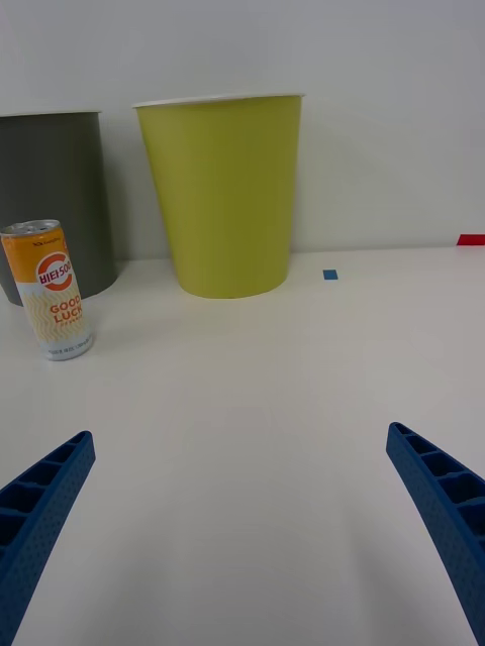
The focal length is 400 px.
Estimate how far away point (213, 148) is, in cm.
42.3
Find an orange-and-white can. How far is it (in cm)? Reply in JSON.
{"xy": [39, 260], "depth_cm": 35.7}
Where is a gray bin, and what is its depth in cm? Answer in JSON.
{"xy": [61, 167], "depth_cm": 46.9}
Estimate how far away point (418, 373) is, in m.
0.35
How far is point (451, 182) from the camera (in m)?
0.61
